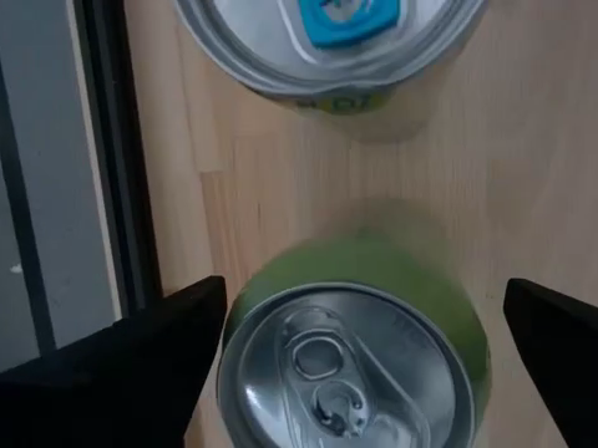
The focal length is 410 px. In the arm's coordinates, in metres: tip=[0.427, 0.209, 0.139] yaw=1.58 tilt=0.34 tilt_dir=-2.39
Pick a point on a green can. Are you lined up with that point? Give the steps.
Green can: pixel (344, 362)
Going straight down, the gripper lands at: (371, 298)
Offset right in the image ≈ 0.000 m
Offset up in the image ≈ -0.005 m
Image right, in the arm's axes = (cos(yaw), sin(yaw)) = (cos(1.58), sin(1.58)) = (-0.009, 1.000)
Image up, in the arm's axes = (-sin(yaw), cos(yaw)) = (-1.000, -0.009)
Move = offset right · image right + offset up · image up = 0.000 · (-0.009, 1.000) + (-0.005) · (-1.000, -0.009) = (0.005, 0.000) m
New position = tip + move = (0.427, 0.209) + (0.005, 0.000) = (0.432, 0.209) m
Distance to move = √(0.005² + 0.000²) = 0.005 m
Lined up (within 0.02 m)? 0.005 < 0.02, so yes
